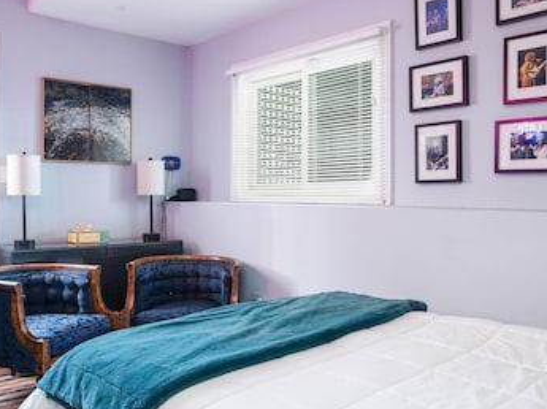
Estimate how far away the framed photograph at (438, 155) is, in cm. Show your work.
Opposite edges: (438, 122), (438, 183)
Physical size: about 34.4 cm
Apparent size = 183 - 122 = 61 px
Focal length: about 520 px
Distance from the camera = focal length * physical size / apparent size = 520 * 34.4 / 61 = 293.2 cm
